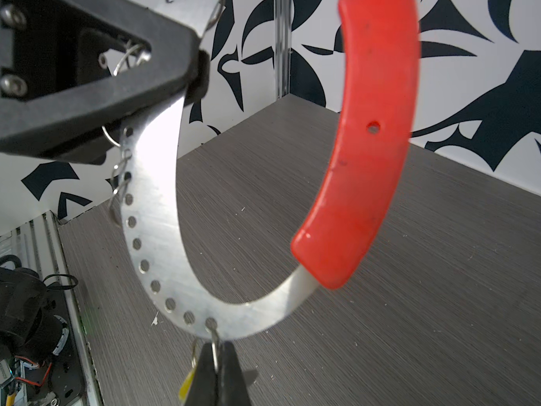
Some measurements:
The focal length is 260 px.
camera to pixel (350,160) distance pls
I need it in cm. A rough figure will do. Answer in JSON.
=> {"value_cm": 8}
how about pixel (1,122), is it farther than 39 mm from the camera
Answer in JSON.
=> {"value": true}
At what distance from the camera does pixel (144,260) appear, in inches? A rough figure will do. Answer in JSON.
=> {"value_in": 3}
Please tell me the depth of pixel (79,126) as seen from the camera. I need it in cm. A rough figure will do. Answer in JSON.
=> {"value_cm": 8}
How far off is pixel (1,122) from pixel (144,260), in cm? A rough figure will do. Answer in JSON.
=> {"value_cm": 7}
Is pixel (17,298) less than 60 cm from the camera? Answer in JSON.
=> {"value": true}
